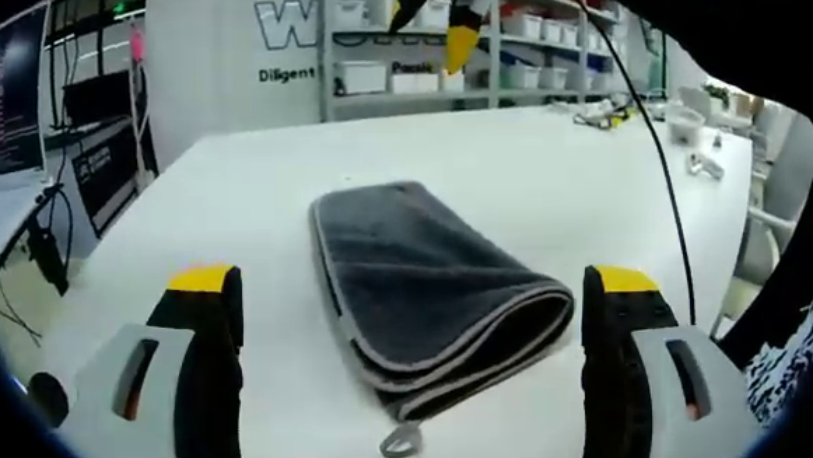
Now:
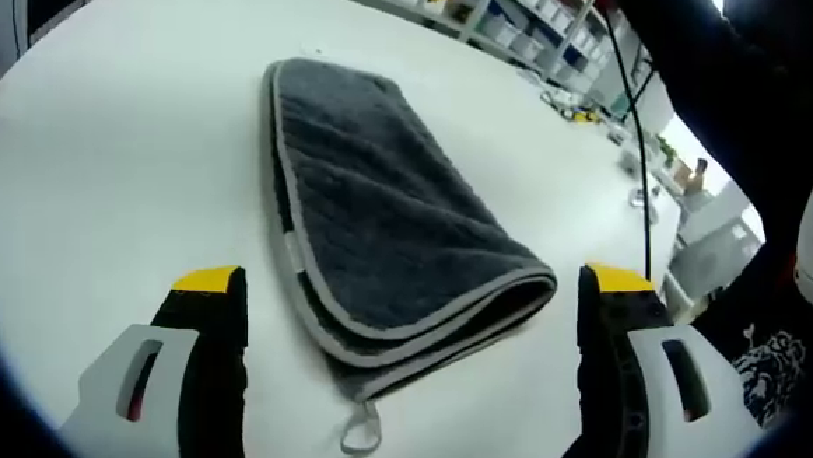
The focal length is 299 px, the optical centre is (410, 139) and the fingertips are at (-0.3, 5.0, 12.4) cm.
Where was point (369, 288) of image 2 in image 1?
[399, 337]
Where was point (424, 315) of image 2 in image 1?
[444, 348]
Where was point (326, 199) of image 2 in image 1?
[363, 288]
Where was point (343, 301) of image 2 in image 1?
[380, 350]
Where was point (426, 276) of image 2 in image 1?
[444, 319]
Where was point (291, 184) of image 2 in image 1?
[336, 285]
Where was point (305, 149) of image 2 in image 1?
[345, 258]
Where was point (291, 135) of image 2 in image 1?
[334, 252]
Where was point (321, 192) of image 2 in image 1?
[358, 284]
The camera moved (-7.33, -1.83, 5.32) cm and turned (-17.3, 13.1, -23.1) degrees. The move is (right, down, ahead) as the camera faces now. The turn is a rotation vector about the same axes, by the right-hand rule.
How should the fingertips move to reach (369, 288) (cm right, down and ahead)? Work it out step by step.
Same point in image 1: (399, 337)
Lens distortion: too large to triangulate
Estimated depth: about 14.8 cm
Right of the camera: about -2.3 cm
Down from the camera: about 8.1 cm
From the fingertips = (right, down, depth) - fingertips = (-2.3, 8.1, 14.8) - (-0.3, 5.0, 12.4) = (-2.0, 3.1, 2.4) cm
Between the fingers? no
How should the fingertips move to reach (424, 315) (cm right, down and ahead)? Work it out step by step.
Same point in image 1: (444, 348)
Lens distortion: too large to triangulate
Estimated depth: about 14.0 cm
Right of the camera: about 0.7 cm
Down from the camera: about 9.4 cm
From the fingertips = (right, down, depth) - fingertips = (0.7, 9.4, 14.0) - (-0.3, 5.0, 12.4) = (1.0, 4.4, 1.6) cm
Between the fingers? no
